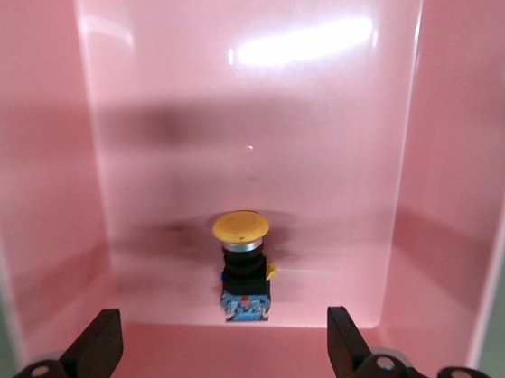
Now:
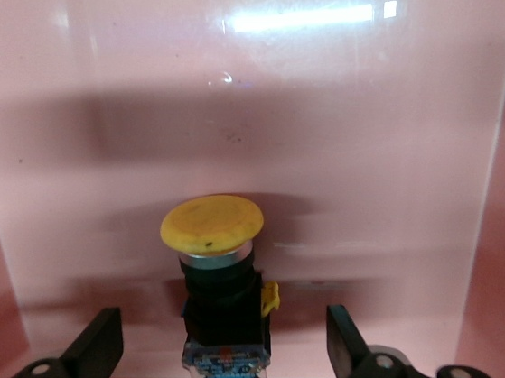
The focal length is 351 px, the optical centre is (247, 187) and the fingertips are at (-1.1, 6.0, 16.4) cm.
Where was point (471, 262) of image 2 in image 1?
[390, 245]
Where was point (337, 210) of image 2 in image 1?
[311, 221]
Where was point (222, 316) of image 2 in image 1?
[246, 278]
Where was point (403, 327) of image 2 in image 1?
[349, 291]
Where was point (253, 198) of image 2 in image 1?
[263, 213]
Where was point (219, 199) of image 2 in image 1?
[245, 214]
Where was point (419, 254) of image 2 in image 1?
[358, 245]
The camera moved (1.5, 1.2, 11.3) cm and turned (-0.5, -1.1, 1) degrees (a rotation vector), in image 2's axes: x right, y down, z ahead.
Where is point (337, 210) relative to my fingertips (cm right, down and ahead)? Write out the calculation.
Match in image 1: (311, 221)
Lens distortion: small
Without the rotation = (311, 221) rotated by (0.5, 1.1, -1) degrees = (318, 217)
Shift in x = 318 − 337 = -19 px
Pixels from centre = 318 − 247 = 71 px
Depth = (focal length × move right − pixels from centre × move ahead) ÷ shift = (351 × 1.5 − 71 × 11.3) ÷ (-19) = (526.5 − 802.3) ÷ (-19) = -275.8 ÷ (-19) = 14.5 cm
Right of the camera = (x − centre x) × depth ÷ focal length = (337 − 247) × 14.5 ÷ 351 = 3.7 cm
Down from the camera = (y − centre y) × depth ÷ focal length = (210 − 187) × 14.5 ÷ 351 = 1.0 cm
From the fingertips = (right, down, depth) − fingertips = (3.7, 1.0, 14.5) − (-1.1, 6.0, 16.4) = (4.8, -5.0, -1.9) cm
Between the fingers? no
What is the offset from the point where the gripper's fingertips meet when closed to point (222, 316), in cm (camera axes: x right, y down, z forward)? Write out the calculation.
Match in image 1: (246, 278)
Lens distortion: small
Without the rotation = (246, 278) rotated by (0.5, 1.1, -1) degrees = (254, 275)
Shift in y = 275 − 316 = -41 px
Pixels from centre = 275 − 187 = 88 px
Depth = (focal length × move down − pixels from centre × move ahead) ÷ shift = (351 × 1.2 − 88 × 11.3) ÷ (-41) = (421.2 − 994.4) ÷ (-41) = -573.2 ÷ (-41) = 14.0 cm
Right of the camera = (x − centre x) × depth ÷ focal length = (222 − 247) × 14.0 ÷ 351 = -1.0 cm
Down from the camera = (y − centre y) × depth ÷ focal length = (316 − 187) × 14.0 ÷ 351 = 5.1 cm
From the fingertips = (right, down, depth) − fingertips = (-1.0, 5.1, 14.0) − (-1.1, 6.0, 16.4) = (0.1, -0.9, -2.4) cm
Between the fingers? maybe
